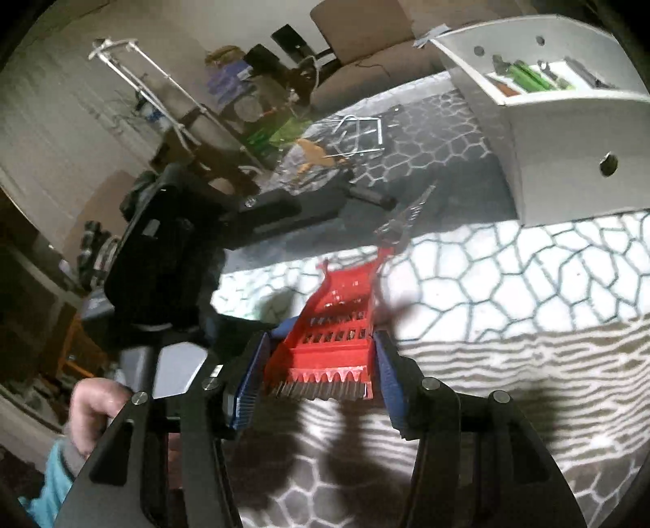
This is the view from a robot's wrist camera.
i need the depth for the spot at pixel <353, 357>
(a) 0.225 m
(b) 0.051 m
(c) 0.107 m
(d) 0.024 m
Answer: c
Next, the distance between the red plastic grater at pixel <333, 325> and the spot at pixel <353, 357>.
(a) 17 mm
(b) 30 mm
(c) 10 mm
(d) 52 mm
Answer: b
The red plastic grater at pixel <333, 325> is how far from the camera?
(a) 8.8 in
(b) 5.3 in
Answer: b
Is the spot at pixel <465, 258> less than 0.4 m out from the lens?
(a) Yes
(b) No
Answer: a
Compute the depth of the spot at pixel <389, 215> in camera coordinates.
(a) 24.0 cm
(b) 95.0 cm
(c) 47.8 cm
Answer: a
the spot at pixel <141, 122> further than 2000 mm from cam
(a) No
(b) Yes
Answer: a
